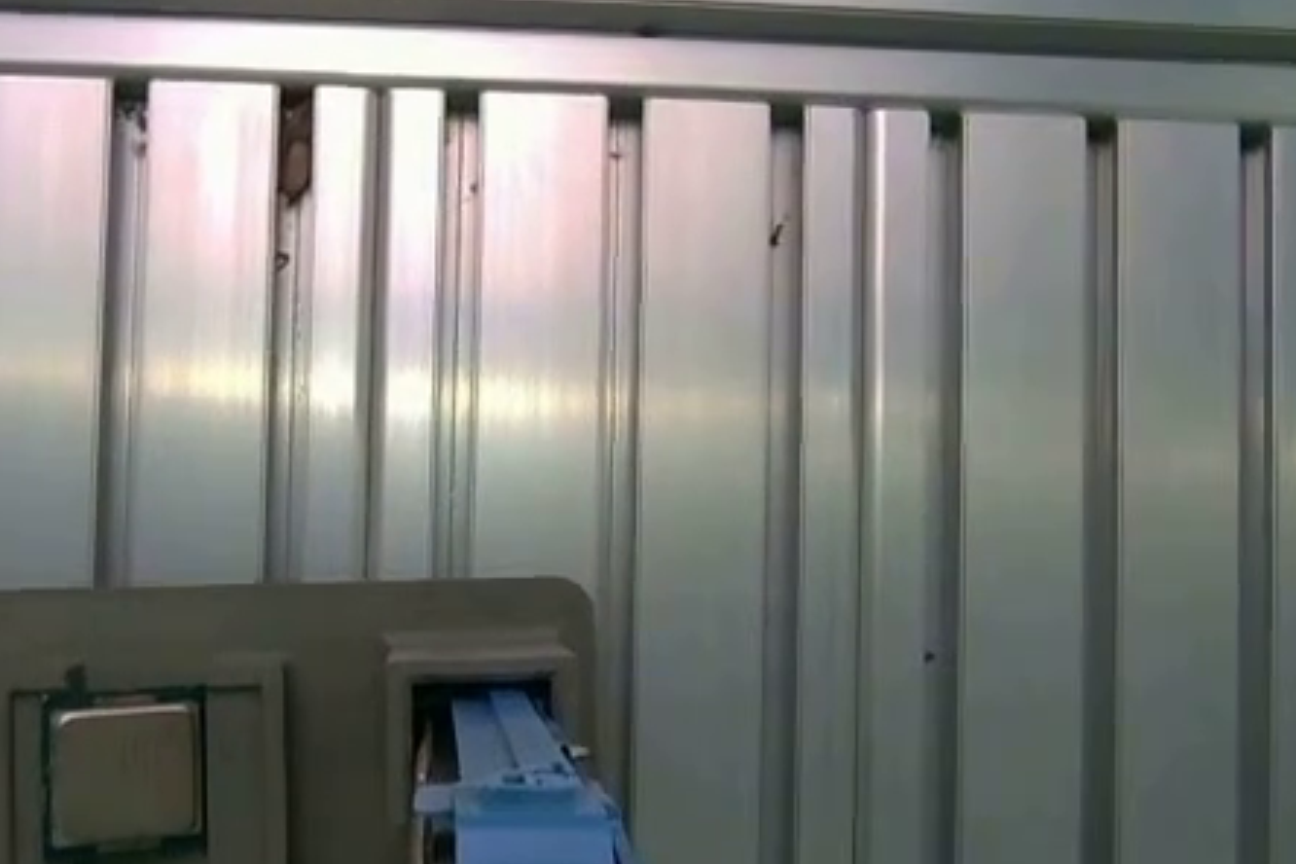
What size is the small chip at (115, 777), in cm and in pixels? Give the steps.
True span ≈ 3.2 cm
Edge pixels: (49, 780), (201, 775)
Apparent span = sqrt((201 - 49)^2 + (780 - 775)^2) = 152 px
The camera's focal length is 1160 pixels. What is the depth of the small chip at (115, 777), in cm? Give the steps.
Distance = focal length * true span / apparent span = 1160 * 3.2 / 152 = 24.4 cm
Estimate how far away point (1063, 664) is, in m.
0.283
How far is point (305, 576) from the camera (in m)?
0.275
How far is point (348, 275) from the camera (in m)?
0.278
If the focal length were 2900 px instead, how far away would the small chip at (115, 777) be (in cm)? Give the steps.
Distance = focal length * true span / apparent span = 2900 * 3.2 / 152 = 61.1 cm
